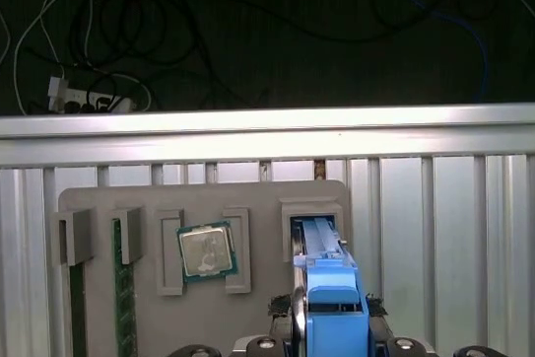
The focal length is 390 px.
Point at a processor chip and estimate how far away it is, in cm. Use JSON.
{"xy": [206, 249], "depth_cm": 26.4}
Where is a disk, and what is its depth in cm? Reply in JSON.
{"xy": [318, 238], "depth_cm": 19.2}
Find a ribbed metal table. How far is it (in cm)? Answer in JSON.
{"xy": [477, 217], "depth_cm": 29.0}
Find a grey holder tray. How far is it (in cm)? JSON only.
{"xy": [100, 201], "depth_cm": 27.2}
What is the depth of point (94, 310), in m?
0.27
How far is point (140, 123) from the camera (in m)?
0.28
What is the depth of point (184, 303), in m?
0.28
